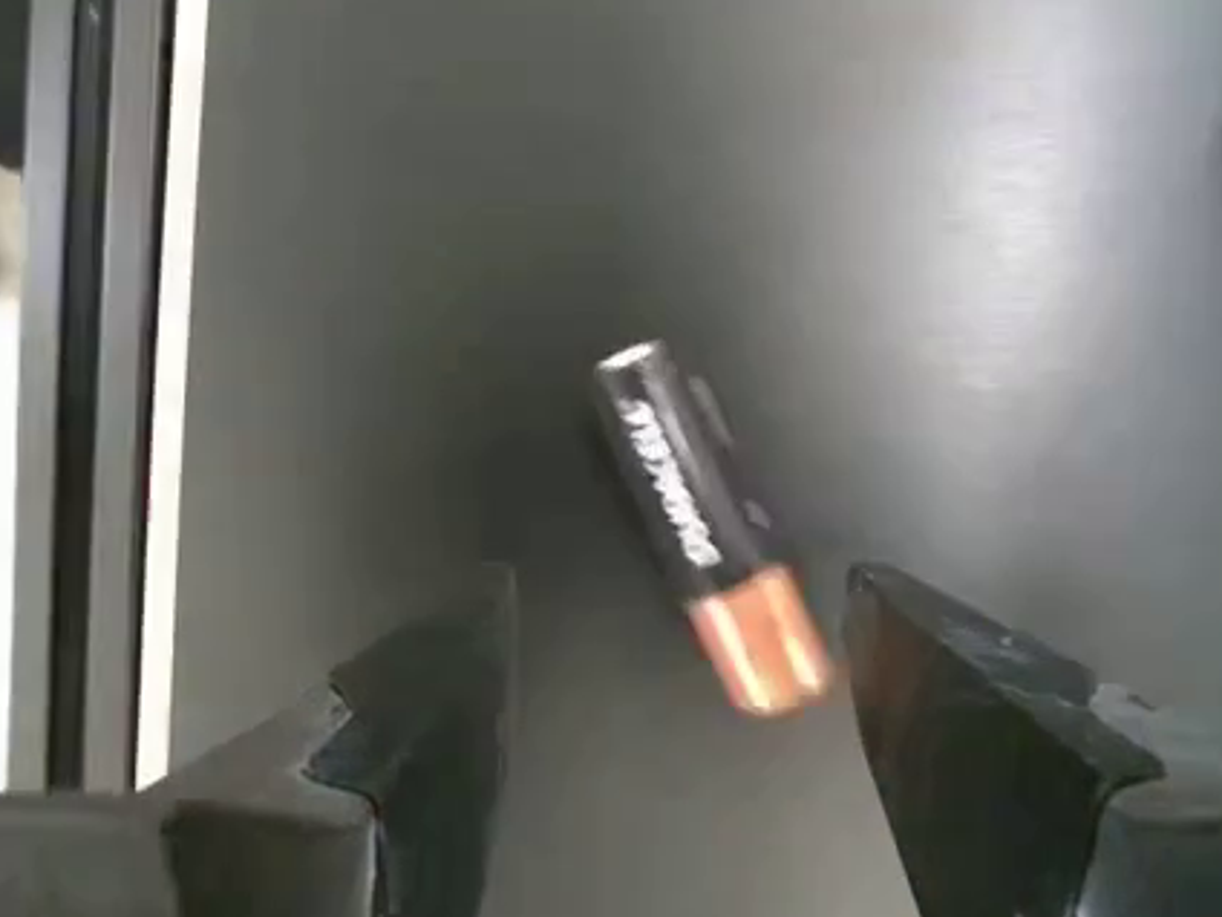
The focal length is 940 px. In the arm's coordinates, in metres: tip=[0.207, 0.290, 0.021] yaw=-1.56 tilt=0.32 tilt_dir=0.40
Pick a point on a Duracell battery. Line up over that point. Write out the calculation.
Duracell battery: pixel (710, 526)
Where the gripper would land: (683, 559)
Gap right in the image: about 0.004 m
Gap up in the image: about 0.005 m
Image right, in the arm's axes = (cos(yaw), sin(yaw)) = (cos(-1.56), sin(-1.56)) = (0.011, -1.000)
Image up, in the arm's axes = (-sin(yaw), cos(yaw)) = (1.000, 0.011)
Move = gap right * image right + gap up * image up = 0.004 * (0.011, -1.000) + 0.005 * (1.000, 0.011) = (0.005, -0.004) m
Goal = tip + move = (0.207, 0.290) + (0.005, -0.004) = (0.212, 0.286) m
Length of the move = sqrt(0.005^2 + (-0.004)^2) = 0.006 m
Already lined up (within 0.02 m)? 0.006 < 0.02, so yes
